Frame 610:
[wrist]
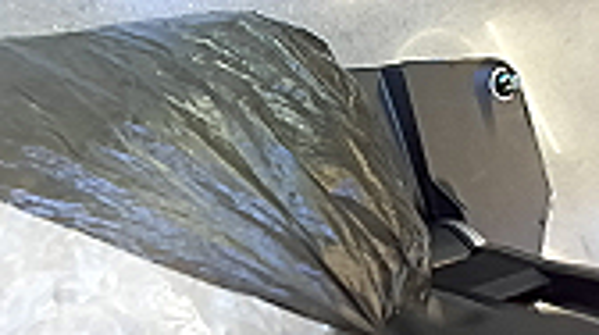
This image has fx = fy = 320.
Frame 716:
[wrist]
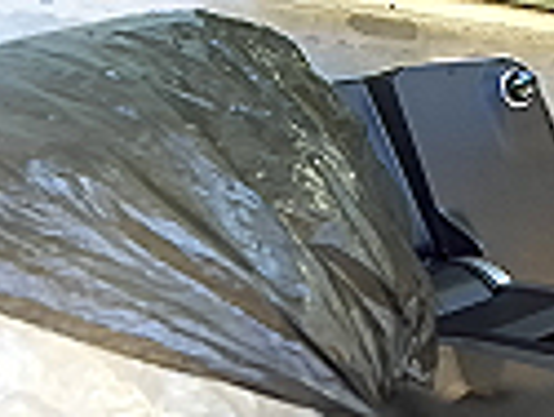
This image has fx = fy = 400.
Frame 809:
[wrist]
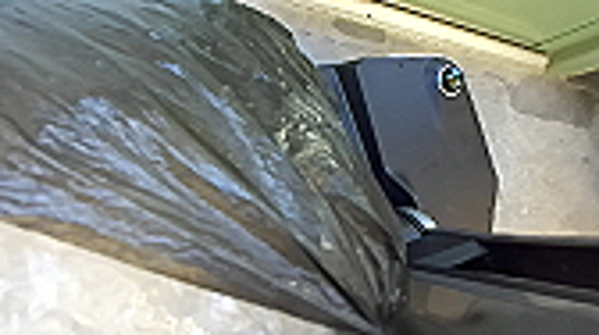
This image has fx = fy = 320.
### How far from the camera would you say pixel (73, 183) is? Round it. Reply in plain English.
The photo places pixel (73, 183) at a depth of 5 in.

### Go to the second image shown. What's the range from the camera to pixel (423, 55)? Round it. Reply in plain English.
Pixel (423, 55) lies at roughly 33 in from the camera.

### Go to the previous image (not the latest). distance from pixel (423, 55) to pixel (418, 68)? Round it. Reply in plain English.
A straight line from pixel (423, 55) to pixel (418, 68) would be 15 in long.

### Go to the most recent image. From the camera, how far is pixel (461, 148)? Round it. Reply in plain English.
The distance from the camera to pixel (461, 148) is 22 in.

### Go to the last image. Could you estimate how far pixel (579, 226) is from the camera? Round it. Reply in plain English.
Pixel (579, 226) is at a depth of 48 in.

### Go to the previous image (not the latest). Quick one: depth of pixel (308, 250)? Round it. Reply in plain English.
The z-distance from the camera to pixel (308, 250) is 6 in.

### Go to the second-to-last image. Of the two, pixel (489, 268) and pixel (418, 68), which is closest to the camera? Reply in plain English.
Pixel (489, 268) and pixel (418, 68) differ in depth, and the closer of them is pixel (489, 268).

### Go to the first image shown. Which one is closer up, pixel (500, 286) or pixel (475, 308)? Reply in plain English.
Of pixel (500, 286) and pixel (475, 308), the shallower in depth is pixel (475, 308).

